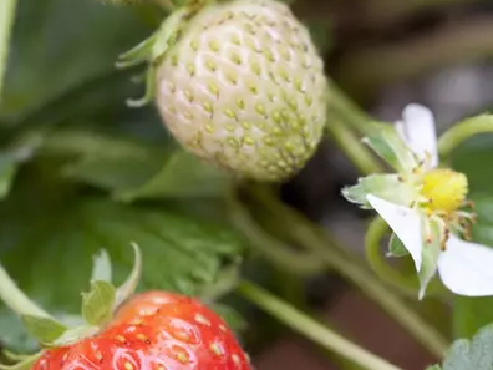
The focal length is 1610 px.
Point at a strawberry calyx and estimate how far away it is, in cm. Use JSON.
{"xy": [188, 8], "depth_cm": 21.9}
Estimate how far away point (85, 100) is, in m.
0.29
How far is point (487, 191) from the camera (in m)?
0.24
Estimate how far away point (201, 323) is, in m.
0.21
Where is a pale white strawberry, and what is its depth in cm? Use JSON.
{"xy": [245, 89], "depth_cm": 21.2}
